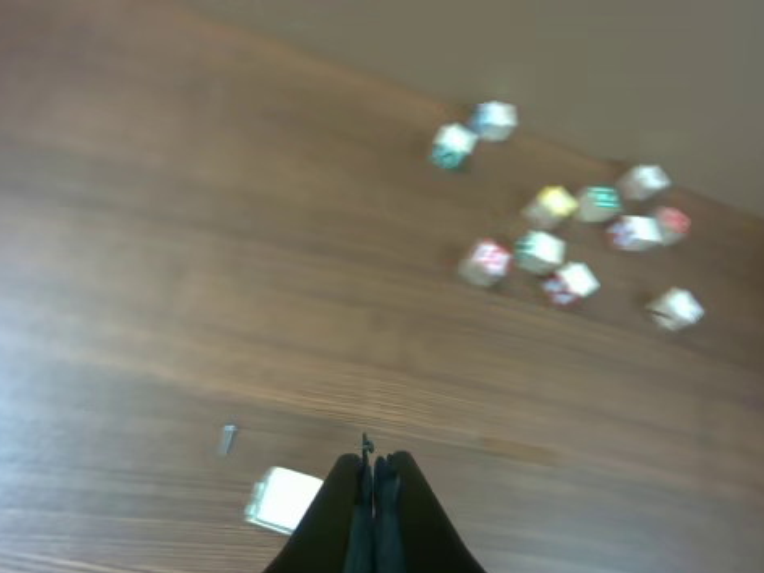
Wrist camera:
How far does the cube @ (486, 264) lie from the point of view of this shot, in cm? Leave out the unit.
50

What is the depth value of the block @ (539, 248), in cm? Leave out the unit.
52

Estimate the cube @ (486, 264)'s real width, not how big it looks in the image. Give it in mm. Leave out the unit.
38

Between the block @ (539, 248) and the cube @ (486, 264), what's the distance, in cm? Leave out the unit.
7

